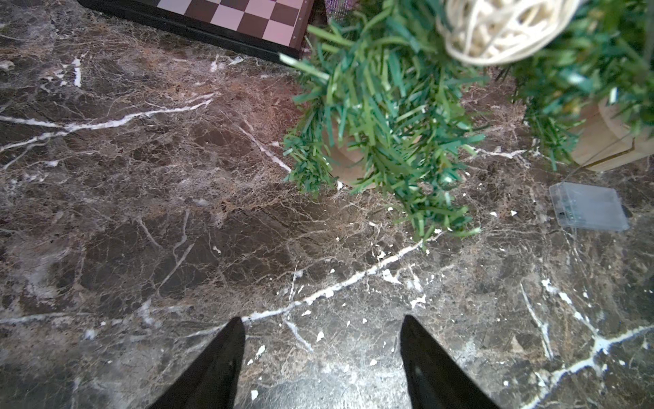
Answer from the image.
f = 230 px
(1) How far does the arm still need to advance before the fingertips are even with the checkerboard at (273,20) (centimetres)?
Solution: About 29.2 centimetres
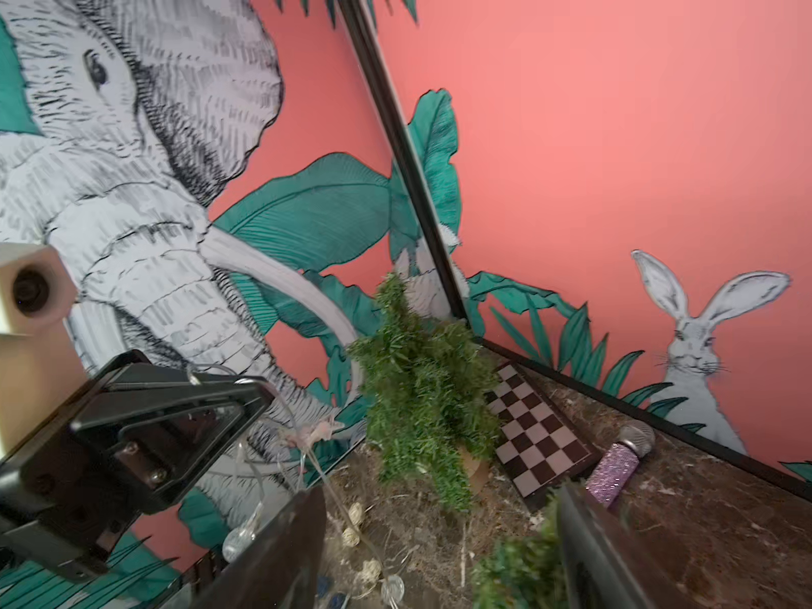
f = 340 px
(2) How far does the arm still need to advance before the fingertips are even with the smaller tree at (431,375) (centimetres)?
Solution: About 30.0 centimetres
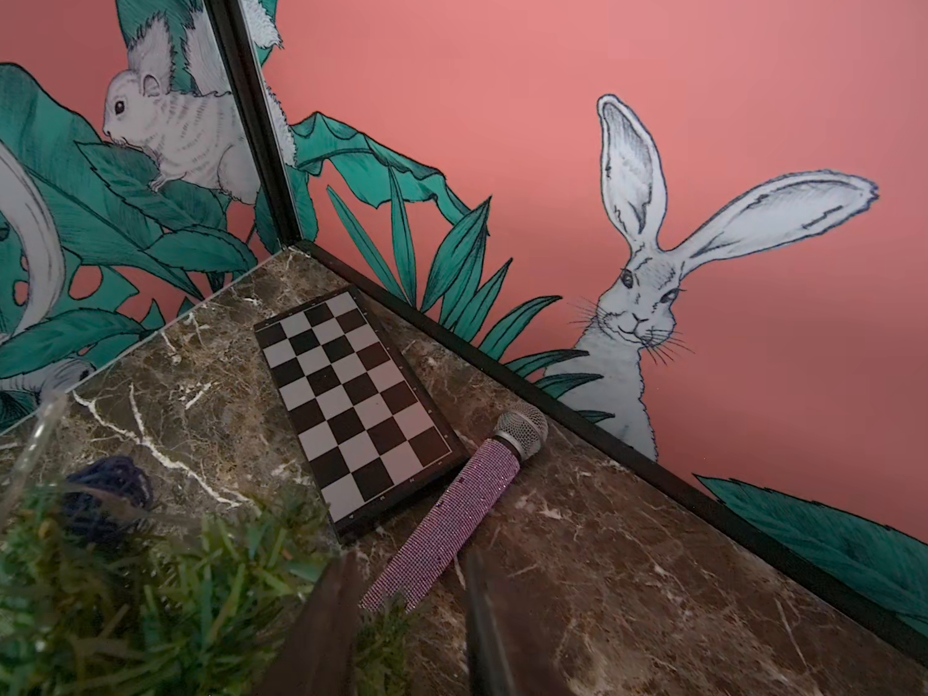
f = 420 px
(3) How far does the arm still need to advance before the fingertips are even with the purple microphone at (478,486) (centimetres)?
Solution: About 22.4 centimetres
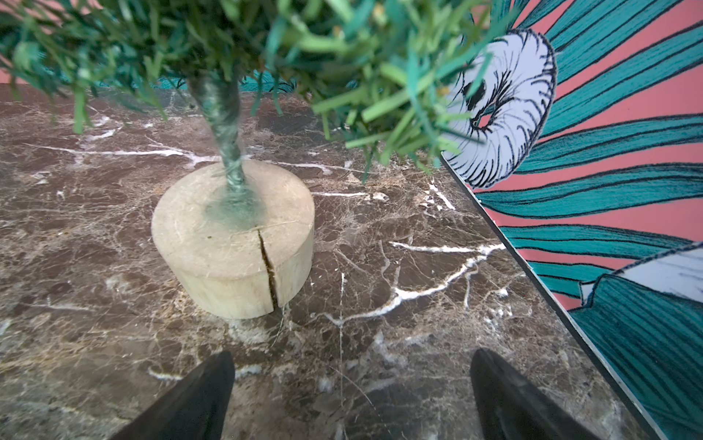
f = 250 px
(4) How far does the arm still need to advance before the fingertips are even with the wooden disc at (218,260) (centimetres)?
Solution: About 4.8 centimetres
